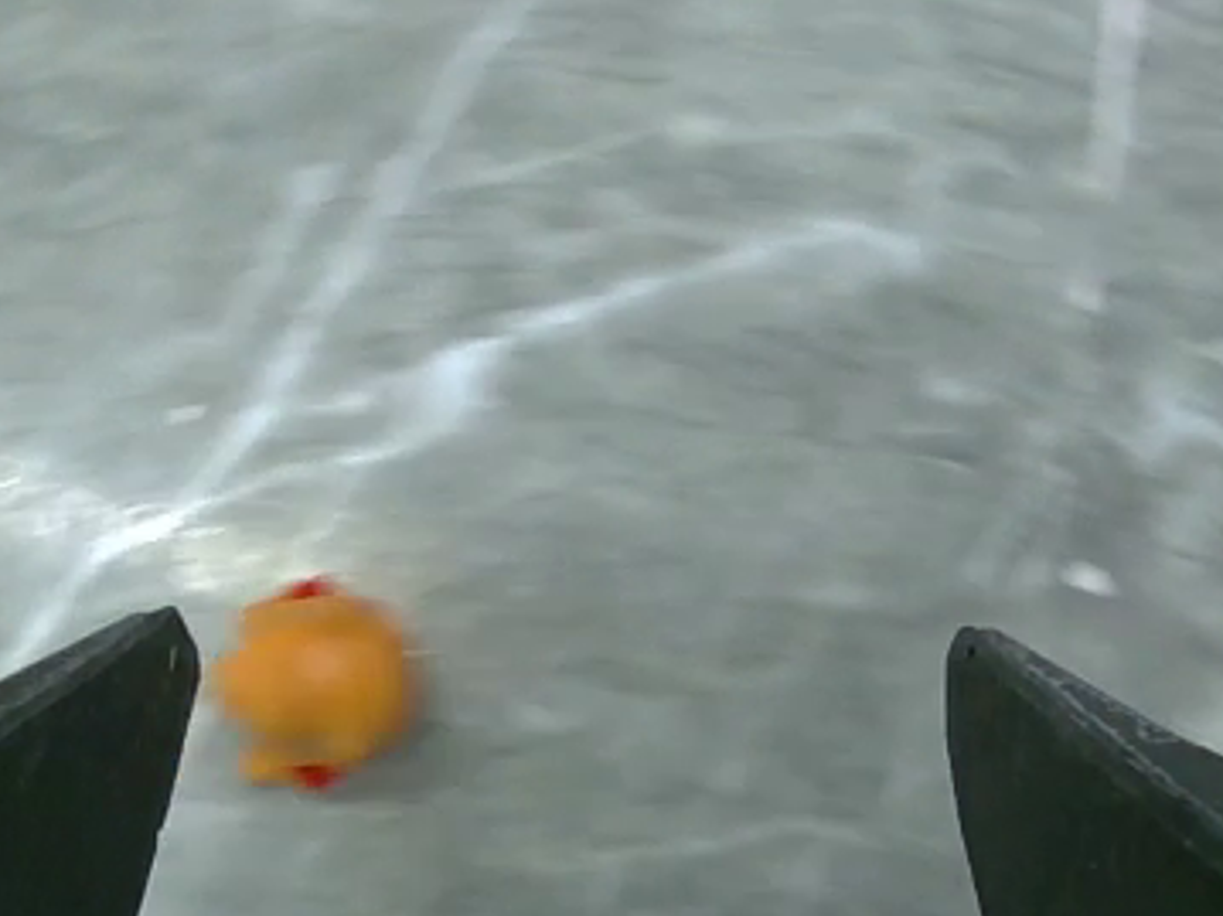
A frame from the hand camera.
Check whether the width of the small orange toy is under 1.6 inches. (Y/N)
Y
